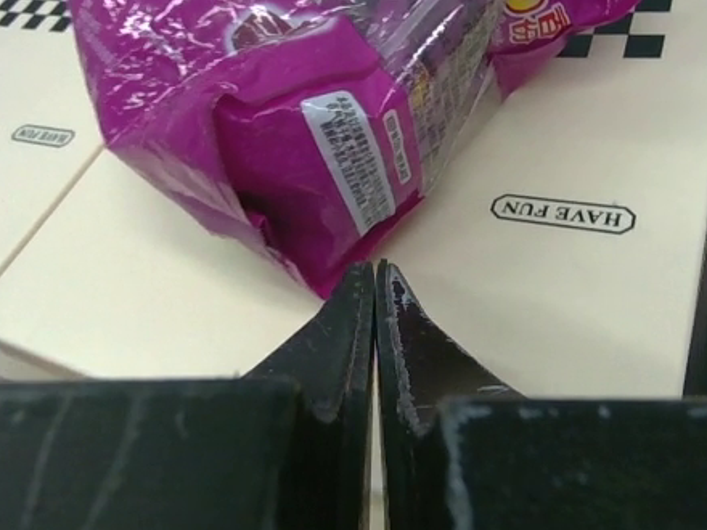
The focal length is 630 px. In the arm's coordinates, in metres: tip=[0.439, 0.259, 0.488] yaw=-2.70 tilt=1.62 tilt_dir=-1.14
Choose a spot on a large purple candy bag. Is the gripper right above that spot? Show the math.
Large purple candy bag: at (291, 60)
Where the gripper would land: (408, 342)
Gap right in the picture ~ -0.009 m
Gap up in the picture ~ 0.035 m
Picture right, in the arm's axes = (cos(yaw), sin(yaw)) = (cos(-2.70), sin(-2.70)) = (-0.904, -0.427)
Picture up, in the arm's axes = (-sin(yaw), cos(yaw)) = (0.427, -0.904)
Move = gap right * picture right + gap up * picture up = -0.009 * (-0.904, -0.427) + 0.035 * (0.427, -0.904) = (0.023, -0.028) m
Target = tip + move = (0.439, 0.259) + (0.023, -0.028) = (0.462, 0.231) m
Length of the move = sqrt(0.023**2 + (-0.028)**2) = 0.036 m
Lined up (within 0.02 m)? 0.036 >= 0.02, so no
